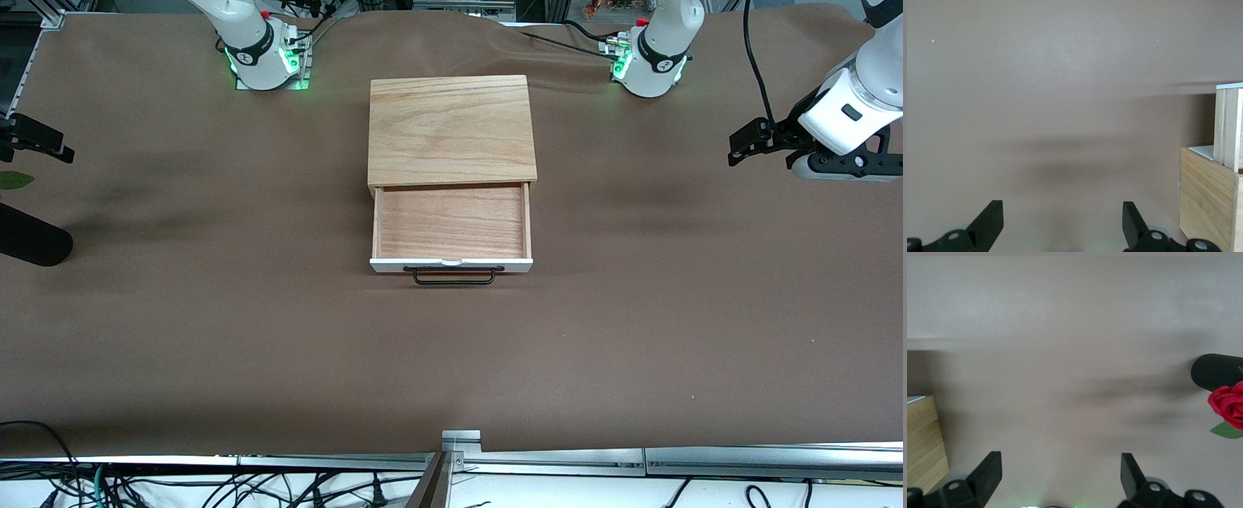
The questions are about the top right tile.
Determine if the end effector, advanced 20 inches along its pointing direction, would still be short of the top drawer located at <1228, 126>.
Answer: no
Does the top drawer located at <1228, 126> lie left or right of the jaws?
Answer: right
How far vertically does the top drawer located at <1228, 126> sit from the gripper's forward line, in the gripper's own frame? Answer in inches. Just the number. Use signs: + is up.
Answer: +1.7
